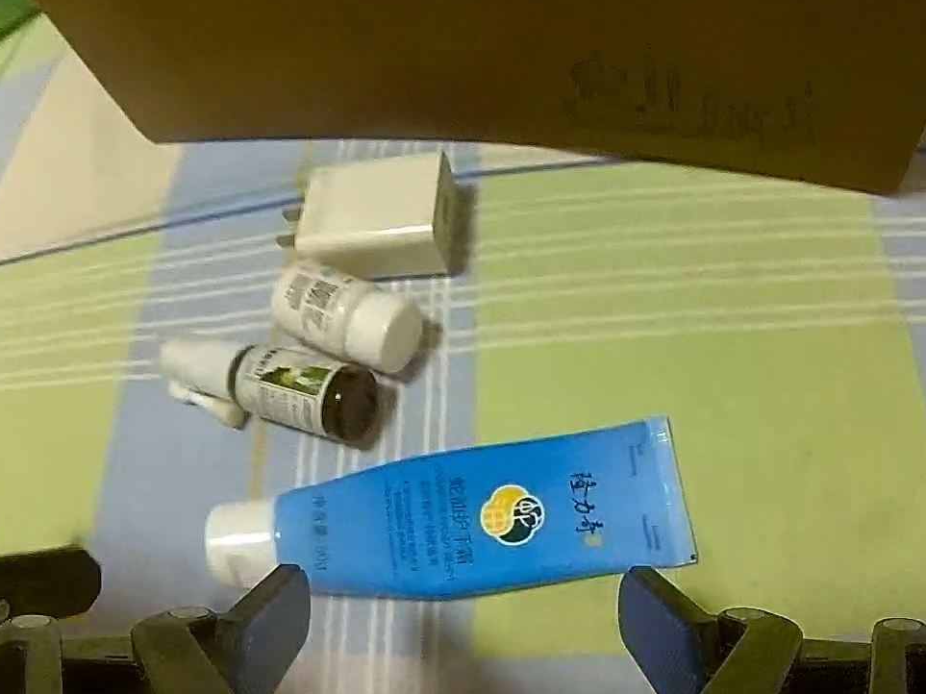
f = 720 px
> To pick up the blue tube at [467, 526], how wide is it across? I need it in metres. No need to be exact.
0.04
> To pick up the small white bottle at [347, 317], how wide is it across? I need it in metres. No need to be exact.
0.03
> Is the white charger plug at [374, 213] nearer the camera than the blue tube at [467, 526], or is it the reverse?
blue tube
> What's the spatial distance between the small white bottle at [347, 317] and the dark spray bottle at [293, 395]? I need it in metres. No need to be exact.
0.03
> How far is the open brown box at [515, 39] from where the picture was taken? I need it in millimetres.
213
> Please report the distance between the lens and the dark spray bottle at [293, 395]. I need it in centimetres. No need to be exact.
22
